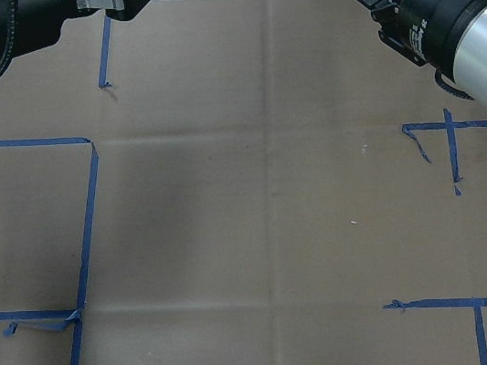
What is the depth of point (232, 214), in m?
0.839
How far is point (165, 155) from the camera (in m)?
0.876
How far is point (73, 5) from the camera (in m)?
0.472
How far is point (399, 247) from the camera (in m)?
0.807
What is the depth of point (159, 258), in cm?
82.2
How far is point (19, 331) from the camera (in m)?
0.792
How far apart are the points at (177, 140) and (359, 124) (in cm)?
25.2
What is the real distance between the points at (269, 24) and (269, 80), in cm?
9.6
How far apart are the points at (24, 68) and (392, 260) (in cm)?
59.7
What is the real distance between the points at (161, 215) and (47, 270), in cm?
16.1
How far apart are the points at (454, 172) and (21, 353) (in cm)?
59.5
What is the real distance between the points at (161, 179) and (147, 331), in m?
0.201
